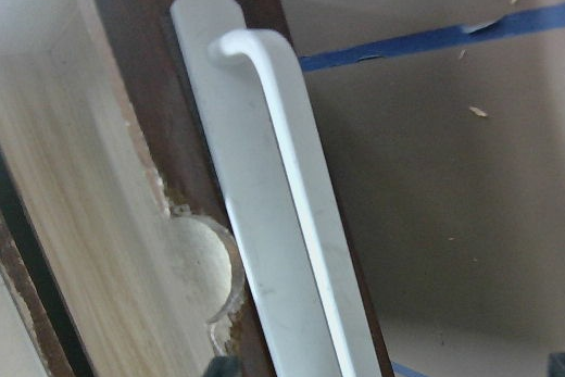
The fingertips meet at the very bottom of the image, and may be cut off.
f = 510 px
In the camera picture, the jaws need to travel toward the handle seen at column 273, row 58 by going up.
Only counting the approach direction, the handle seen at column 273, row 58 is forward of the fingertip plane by 0.019 m.
